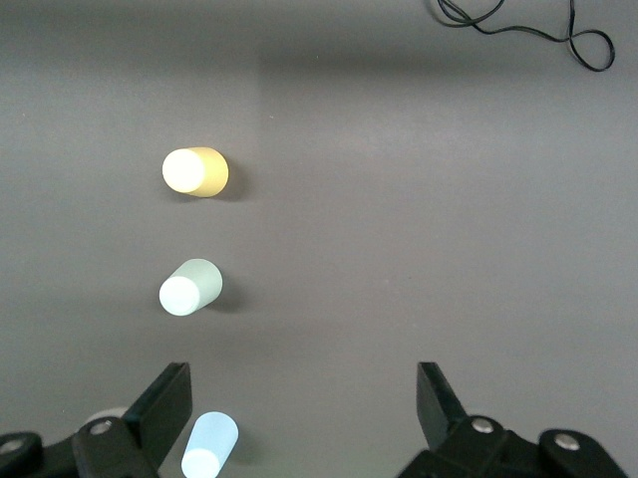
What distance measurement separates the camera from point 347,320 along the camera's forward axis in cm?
61.4

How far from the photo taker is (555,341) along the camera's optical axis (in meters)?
0.618

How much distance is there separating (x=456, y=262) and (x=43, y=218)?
64.4 centimetres

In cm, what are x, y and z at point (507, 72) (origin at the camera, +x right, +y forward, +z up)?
(27.2, 55.8, 24.6)

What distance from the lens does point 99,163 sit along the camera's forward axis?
1.901 feet

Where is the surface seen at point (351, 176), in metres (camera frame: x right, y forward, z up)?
(0.045, 0.580, 0.096)

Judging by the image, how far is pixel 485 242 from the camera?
0.594 metres

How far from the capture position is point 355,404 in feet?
2.083

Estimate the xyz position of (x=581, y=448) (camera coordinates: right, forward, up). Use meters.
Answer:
(0.062, 0.092, -0.050)

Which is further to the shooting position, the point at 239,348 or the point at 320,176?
the point at 239,348

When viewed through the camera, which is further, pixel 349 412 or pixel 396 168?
pixel 349 412

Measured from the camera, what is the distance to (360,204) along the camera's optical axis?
587 millimetres

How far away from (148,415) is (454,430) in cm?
8.9

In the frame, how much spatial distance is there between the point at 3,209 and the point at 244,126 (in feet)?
1.303

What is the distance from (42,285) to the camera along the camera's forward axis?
60.8cm

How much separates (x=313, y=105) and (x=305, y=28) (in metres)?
0.107

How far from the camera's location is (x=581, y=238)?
593 mm

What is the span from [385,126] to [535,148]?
229 millimetres

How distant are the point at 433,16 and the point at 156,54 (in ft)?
1.322

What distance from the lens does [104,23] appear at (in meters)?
0.549
